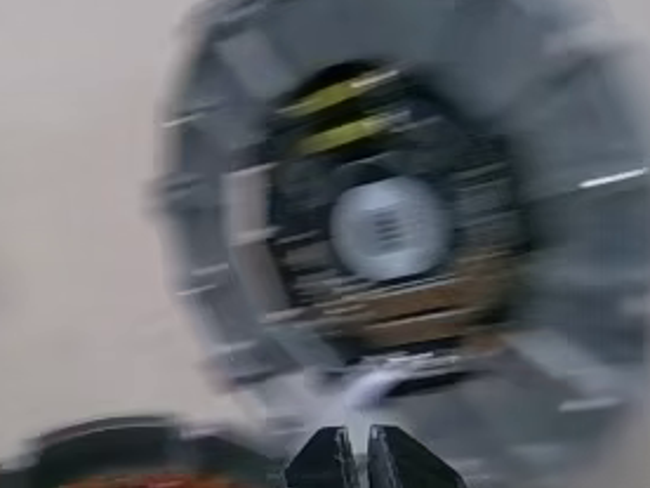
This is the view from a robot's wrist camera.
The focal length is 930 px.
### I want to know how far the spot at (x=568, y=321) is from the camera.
Depth: 0.116 m.

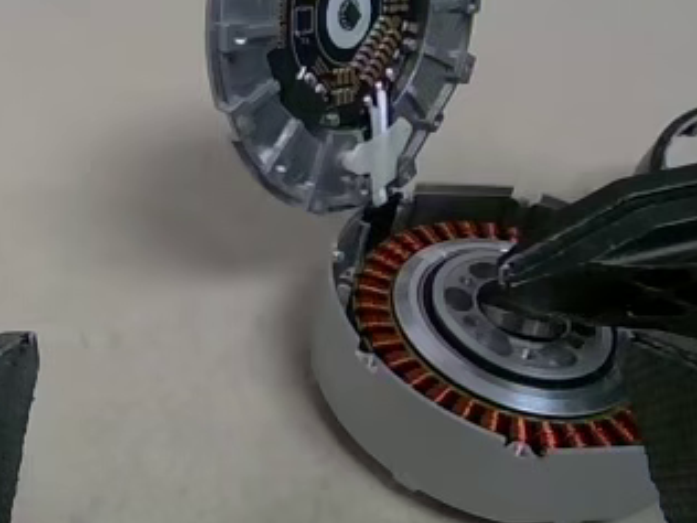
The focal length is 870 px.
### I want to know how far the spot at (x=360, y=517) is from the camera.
Depth: 0.137 m.

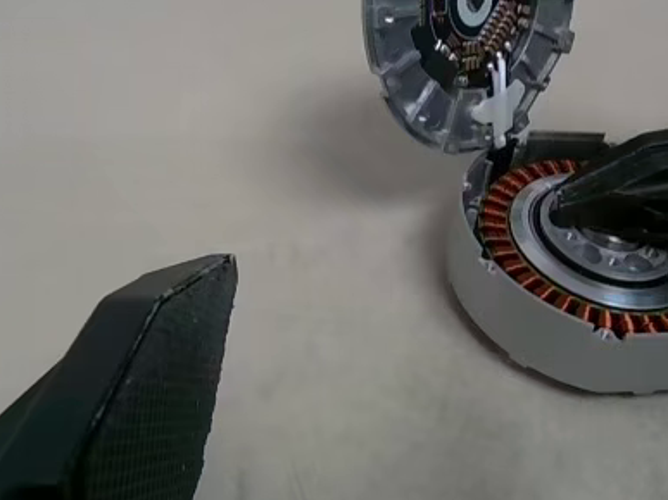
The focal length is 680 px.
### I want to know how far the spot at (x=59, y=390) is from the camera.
Depth: 0.065 m.

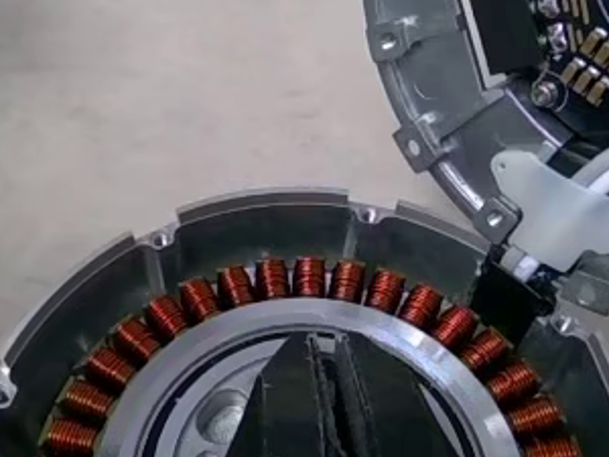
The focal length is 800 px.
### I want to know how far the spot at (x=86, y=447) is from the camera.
Depth: 0.104 m.

